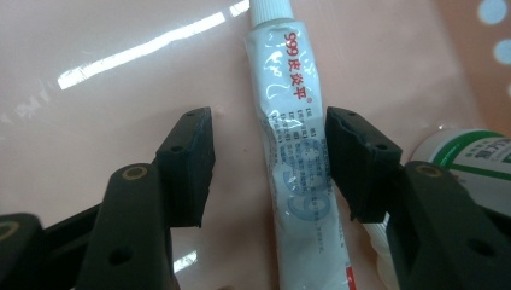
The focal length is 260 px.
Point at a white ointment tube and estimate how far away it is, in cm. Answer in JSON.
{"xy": [298, 150], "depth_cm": 9.2}
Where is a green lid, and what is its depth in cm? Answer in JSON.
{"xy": [475, 160], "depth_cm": 8.4}
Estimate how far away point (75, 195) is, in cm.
10.7
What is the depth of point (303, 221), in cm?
9.3
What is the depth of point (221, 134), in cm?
10.7
